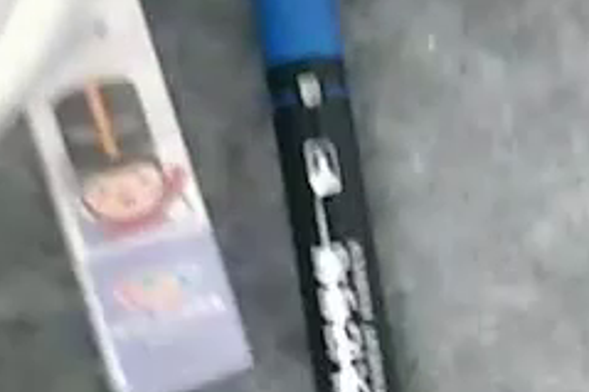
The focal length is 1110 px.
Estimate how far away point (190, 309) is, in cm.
13.3
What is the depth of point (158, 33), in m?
0.15
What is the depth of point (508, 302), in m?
0.15
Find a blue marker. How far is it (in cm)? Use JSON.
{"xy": [346, 353], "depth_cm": 13.8}
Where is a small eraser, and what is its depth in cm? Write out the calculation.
Position in the image: (136, 240)
Opposite edges: (53, 199), (187, 157)
Apparent size = √((187 − 53)² + (199 − 157)²) = 140 px
Physical size ≈ 1.7 cm
Distance from the camera = focal length × physical size / apparent size = 1110 × 1.7 / 140 = 13.5 cm
